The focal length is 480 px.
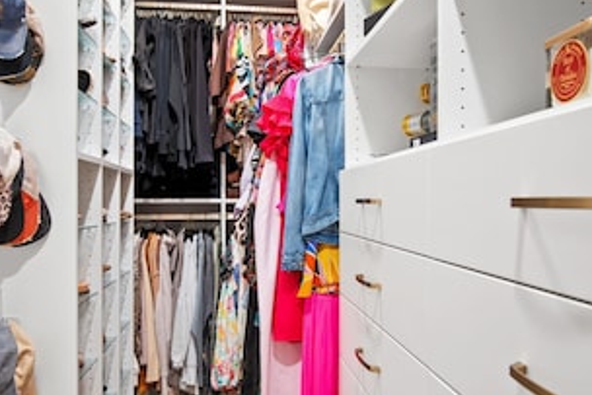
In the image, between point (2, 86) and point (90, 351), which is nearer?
point (2, 86)

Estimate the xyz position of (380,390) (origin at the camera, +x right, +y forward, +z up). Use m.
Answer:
(0.19, 1.06, -0.44)

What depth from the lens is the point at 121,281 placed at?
208 centimetres

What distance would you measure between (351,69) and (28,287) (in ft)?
3.74

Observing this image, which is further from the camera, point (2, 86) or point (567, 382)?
point (2, 86)

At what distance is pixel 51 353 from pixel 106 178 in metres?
0.77

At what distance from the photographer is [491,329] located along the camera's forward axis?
617 millimetres

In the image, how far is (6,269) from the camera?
1.33 metres

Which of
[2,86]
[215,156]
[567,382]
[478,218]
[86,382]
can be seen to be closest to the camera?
[567,382]

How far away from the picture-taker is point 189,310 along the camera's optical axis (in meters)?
2.31

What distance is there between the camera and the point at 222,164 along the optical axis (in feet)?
8.18

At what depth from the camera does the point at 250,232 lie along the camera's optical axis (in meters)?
1.86

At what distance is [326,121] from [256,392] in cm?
100

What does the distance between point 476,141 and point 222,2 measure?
7.26 feet

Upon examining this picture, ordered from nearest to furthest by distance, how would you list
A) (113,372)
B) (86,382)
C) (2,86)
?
(2,86) → (86,382) → (113,372)

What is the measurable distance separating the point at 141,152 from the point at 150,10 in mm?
805

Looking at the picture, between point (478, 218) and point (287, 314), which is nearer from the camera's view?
point (478, 218)

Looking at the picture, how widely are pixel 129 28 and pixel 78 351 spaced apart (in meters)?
1.49

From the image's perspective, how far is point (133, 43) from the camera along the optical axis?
2.35m

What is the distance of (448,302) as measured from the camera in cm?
74

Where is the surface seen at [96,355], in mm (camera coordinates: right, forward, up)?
(-705, 1668, -562)

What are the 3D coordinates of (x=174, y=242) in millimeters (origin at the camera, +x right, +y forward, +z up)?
(-611, 2398, -233)

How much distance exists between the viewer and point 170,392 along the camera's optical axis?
235 centimetres
